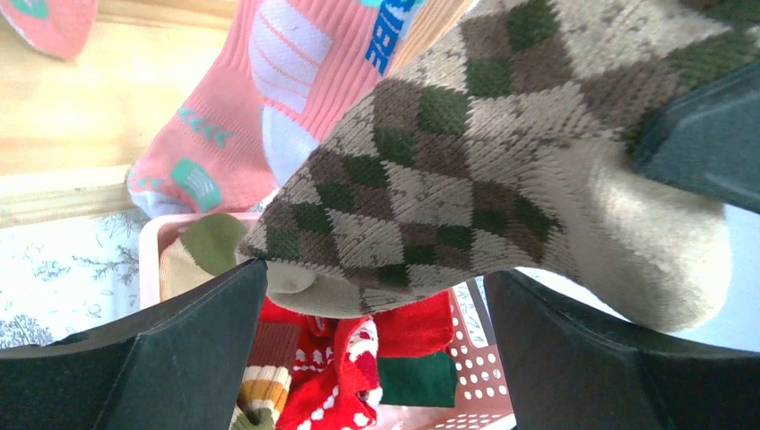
Which way should the gripper move sideways to bump into the pink sock seen at (291, 73), left or right, from the camera's view? left
Viewed upside down, would the pink sock seen at (291, 73) look higher in the photo than the argyle sock seen at (484, 184)? no
In standard image coordinates, where y grows downward, which of the pink sock seen at (291, 73) or the argyle sock seen at (484, 184) has the larger y value? the argyle sock
